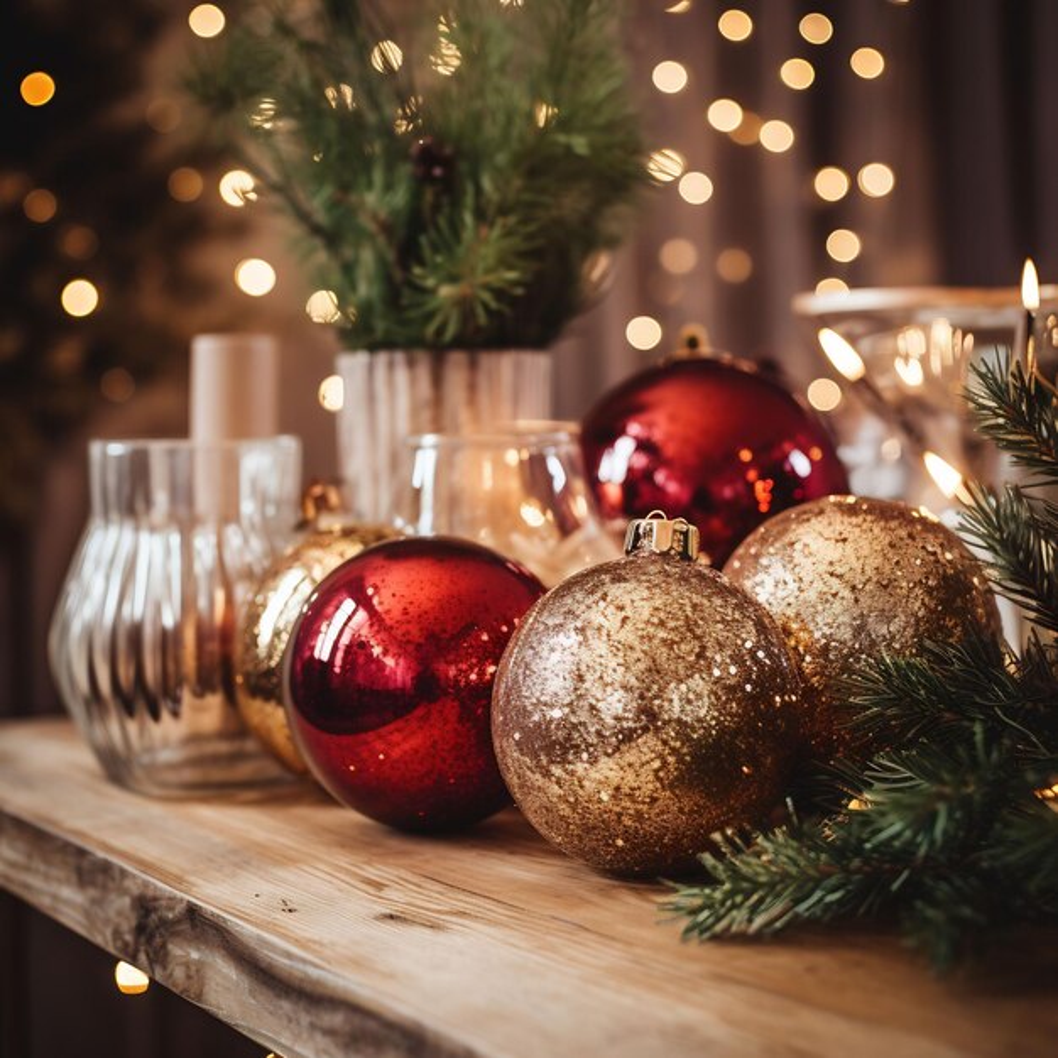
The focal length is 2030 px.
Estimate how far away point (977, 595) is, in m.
0.560
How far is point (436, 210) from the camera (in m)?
0.684
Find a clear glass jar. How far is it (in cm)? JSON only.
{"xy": [171, 605], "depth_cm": 66.7}
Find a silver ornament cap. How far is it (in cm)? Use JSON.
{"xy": [663, 536], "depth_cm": 53.9}
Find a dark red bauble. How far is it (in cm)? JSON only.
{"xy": [408, 680], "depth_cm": 56.2}
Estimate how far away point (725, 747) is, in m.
0.515
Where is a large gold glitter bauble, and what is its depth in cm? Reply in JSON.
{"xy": [644, 708], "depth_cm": 51.0}
